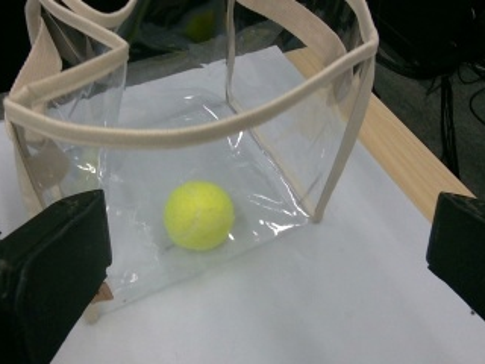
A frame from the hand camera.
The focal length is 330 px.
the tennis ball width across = 2.6 inches
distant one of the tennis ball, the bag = The bag
